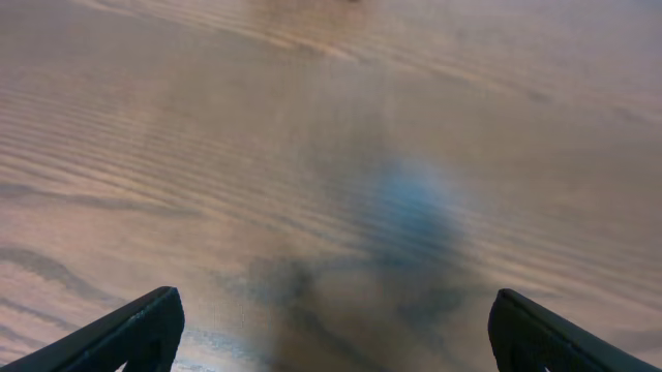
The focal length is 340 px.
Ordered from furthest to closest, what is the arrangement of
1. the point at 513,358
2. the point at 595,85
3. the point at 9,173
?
the point at 595,85, the point at 9,173, the point at 513,358

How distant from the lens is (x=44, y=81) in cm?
26.7

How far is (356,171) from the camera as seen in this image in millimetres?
250

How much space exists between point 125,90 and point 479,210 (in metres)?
0.291

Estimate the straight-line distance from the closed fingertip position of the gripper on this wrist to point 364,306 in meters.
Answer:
0.118

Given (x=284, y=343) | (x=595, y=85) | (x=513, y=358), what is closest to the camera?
(x=513, y=358)

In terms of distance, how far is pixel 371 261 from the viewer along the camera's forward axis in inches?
8.59

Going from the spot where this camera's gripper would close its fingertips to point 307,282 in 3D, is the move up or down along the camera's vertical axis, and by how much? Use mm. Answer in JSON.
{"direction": "down", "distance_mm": 26}

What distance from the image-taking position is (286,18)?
328 mm

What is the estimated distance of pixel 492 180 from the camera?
25.6 cm

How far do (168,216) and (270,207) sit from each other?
0.221ft

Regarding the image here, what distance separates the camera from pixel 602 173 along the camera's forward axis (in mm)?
267

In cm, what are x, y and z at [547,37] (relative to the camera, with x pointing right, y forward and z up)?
(22.2, 34.4, 15.5)

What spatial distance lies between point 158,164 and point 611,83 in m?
0.409

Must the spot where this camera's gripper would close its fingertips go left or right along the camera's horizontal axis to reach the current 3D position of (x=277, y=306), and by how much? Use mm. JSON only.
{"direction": "left", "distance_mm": 32}

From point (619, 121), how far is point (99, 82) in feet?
1.464

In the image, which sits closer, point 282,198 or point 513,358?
point 513,358

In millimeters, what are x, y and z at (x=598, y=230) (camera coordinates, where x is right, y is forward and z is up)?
(193, 242, -32)

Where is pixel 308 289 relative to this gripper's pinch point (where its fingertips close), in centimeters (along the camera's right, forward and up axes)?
(-1.4, 11.1, -3.0)

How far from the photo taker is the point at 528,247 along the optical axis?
23.2 centimetres

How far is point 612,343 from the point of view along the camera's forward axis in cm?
20.5

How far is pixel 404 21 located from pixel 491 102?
0.409 ft

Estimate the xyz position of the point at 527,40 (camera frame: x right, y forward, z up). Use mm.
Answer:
(198, 340, 149)

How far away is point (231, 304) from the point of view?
0.654 feet

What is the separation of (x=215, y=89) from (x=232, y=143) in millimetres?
57

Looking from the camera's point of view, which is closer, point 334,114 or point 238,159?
point 238,159

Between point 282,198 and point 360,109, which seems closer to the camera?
point 282,198
